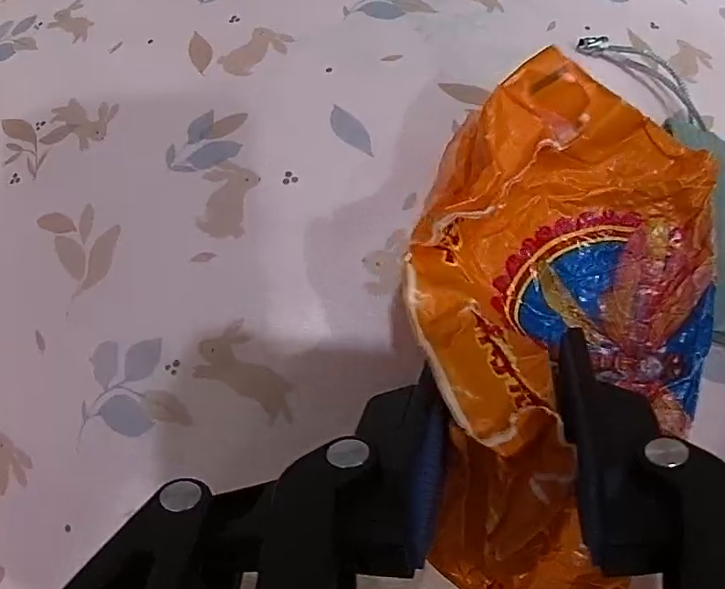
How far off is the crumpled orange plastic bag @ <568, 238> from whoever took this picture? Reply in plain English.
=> The depth is 12.9 cm.
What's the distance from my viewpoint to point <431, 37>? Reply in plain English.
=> Its depth is about 17.7 cm.
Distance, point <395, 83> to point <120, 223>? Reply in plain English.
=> Roughly 9.6 cm in a straight line.
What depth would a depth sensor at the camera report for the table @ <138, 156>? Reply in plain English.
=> It's about 16.3 cm away.
